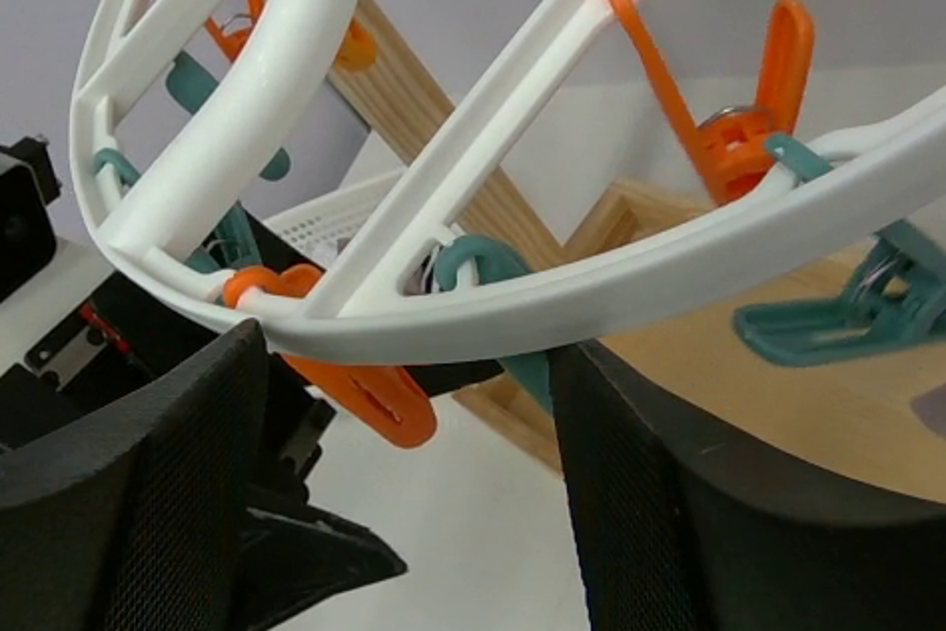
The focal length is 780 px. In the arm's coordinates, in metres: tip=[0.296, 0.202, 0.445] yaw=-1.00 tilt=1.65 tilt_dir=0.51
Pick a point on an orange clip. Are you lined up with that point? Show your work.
Orange clip: at (378, 394)
Going straight down, the gripper lands at: (409, 332)
Gap right in the image ≈ -0.032 m
Gap up in the image ≈ 0.018 m, after correcting for the viewing angle (in raw pixels, the point is below the landing spot)
Image right, in the arm's axes = (cos(yaw), sin(yaw)) = (cos(-1.00), sin(-1.00)) = (0.540, -0.841)
Image up, in the arm's axes = (-sin(yaw), cos(yaw)) = (0.841, 0.540)
Move = gap right × image right + gap up × image up = -0.032 × (0.540, -0.841) + 0.018 × (0.841, 0.540) = (-0.002, 0.037) m
Goal = tip + move = (0.296, 0.202) + (-0.002, 0.037) = (0.294, 0.239) m
Distance to move = √((-0.002)² + 0.037²) = 0.037 m
Lined up (within 0.02 m)? 0.037 ≥ 0.02, so no
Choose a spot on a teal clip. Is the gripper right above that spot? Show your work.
Teal clip: at (497, 264)
Going straight down, the gripper lands at: (409, 332)
Gap right in the image ≈ 0.018 m
Gap up in the image ≈ 0.011 m
Image right, in the arm's axes = (cos(yaw), sin(yaw)) = (cos(-1.00), sin(-1.00)) = (0.540, -0.841)
Image up, in the arm's axes = (-sin(yaw), cos(yaw)) = (0.841, 0.540)
Move = gap right × image right + gap up × image up = 0.018 × (0.540, -0.841) + 0.011 × (0.841, 0.540) = (0.019, -0.009) m
Goal = tip + move = (0.296, 0.202) + (0.019, -0.009) = (0.315, 0.193) m
Distance to move = √(0.019² + (-0.009)²) = 0.021 m
Lined up (within 0.02 m)? 0.021 ≥ 0.02, so no
